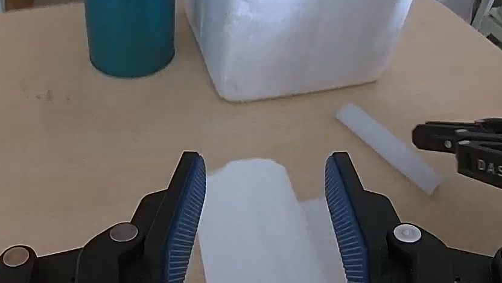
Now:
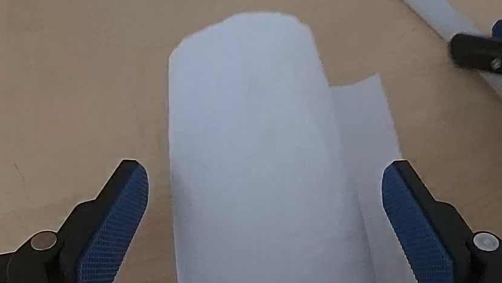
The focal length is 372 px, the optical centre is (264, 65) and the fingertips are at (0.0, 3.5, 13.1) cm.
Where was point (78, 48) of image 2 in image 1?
[115, 177]
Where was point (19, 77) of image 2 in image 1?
[71, 198]
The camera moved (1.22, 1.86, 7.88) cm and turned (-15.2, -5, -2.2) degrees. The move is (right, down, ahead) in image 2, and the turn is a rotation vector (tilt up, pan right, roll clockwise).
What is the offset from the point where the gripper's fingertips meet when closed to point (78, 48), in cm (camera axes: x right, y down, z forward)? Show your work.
In image 1: (115, 177)
Lens distortion: significant, but it mostly cancels in the depth
With the camera's turn undone = (115, 177) rotated by (15.2, 5, 2.2) degrees = (155, 69)
Parallax in x = 155 - 78 = 77 px
Pixels from centre = 155 - 264 = -109 px
Depth = (focal length × move right - pixels from centre × move ahead) / parallax = (372 × 1.22 - (-109) × 7.88) / 77 = (453.84 - (-858.92)) / 77 = 1312.76 / 77 = 17.0 cm
Right of the camera ≈ -9.3 cm
Down from the camera ≈ -0.9 cm
Offset = (right, down, depth) - fingertips = (-9.3, -0.9, 17.0) - (0.0, 3.5, 13.1) = (-9.3, -4.4, 3.9) cm
Is that point where the fingertips would close? no
